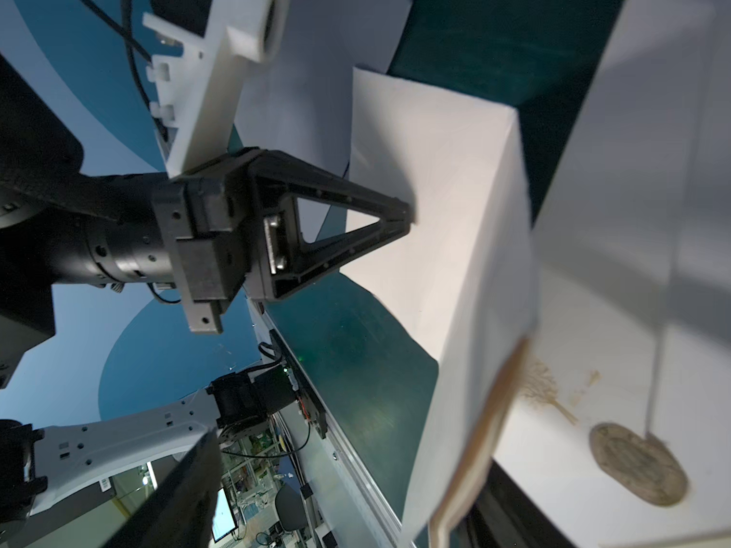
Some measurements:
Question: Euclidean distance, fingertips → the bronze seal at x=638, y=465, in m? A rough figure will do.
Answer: 0.10 m

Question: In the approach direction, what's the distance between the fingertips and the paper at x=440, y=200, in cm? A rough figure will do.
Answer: 8 cm

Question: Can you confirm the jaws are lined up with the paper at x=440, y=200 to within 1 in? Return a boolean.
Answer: false

